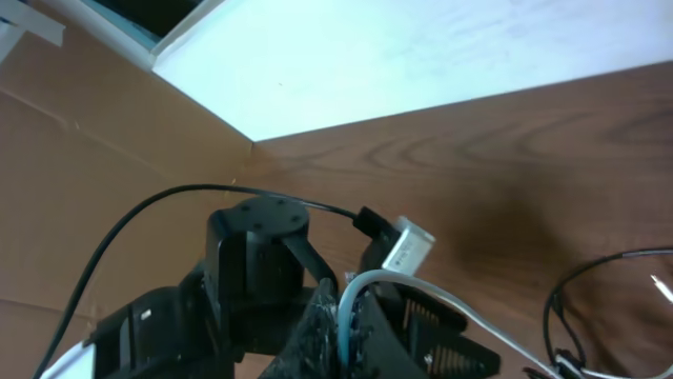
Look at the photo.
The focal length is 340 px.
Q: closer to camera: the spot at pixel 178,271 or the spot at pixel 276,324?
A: The spot at pixel 276,324
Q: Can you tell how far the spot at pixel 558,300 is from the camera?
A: 382 millimeters
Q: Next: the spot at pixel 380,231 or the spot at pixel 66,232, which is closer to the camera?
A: The spot at pixel 380,231
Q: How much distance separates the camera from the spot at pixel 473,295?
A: 445 millimeters
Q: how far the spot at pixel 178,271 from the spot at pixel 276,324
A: 796 millimeters
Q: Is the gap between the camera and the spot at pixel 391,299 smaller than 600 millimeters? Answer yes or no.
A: Yes
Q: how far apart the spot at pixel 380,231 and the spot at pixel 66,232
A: 800 millimeters
